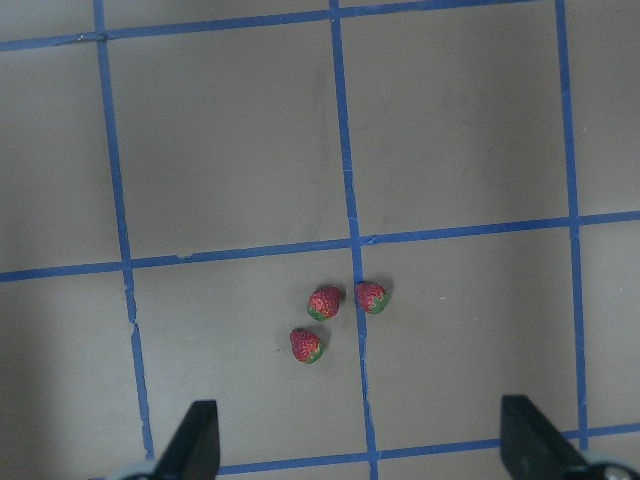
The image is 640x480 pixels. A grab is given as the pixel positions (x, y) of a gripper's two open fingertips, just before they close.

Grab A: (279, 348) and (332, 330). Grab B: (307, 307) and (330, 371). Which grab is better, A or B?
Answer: A

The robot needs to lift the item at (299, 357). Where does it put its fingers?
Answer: [[281, 342], [332, 344]]

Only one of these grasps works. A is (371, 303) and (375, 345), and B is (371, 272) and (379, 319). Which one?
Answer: B

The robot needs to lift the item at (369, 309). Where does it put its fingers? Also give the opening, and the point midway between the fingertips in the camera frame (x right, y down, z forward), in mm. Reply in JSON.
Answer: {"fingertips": [[352, 310], [392, 282]], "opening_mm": 52, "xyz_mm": [54, 58, 493]}

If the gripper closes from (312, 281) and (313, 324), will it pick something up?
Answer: Yes

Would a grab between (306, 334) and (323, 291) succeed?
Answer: No

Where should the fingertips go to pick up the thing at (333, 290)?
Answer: [[296, 304], [349, 299]]

